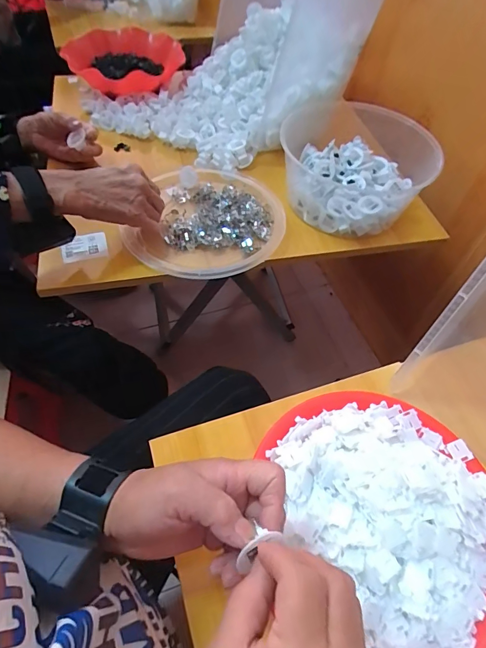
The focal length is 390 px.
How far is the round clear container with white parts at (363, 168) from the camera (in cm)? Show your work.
Endpoints: (284, 162), (444, 162)
Actual size ≈ 25.3 cm
Size in pixels = 444 - 284 = 160 px
Distance = focal length * actual size / size in pixels = 390 * 25.3 / 160 = 61.7 cm
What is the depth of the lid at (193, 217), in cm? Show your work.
Endpoints: (120, 227), (286, 227)
Actual size ≈ 24.6 cm
Size in pixels = 286 - 120 = 166 px
Distance = focal length * actual size / size in pixels = 390 * 24.6 / 166 = 57.8 cm
